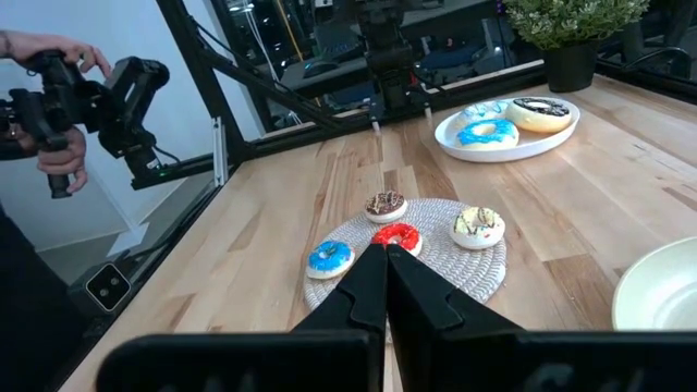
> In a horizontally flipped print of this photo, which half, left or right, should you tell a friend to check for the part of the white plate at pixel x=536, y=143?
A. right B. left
B
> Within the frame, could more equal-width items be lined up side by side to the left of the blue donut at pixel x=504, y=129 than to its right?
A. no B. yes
B
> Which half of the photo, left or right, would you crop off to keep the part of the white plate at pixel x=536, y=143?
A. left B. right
A
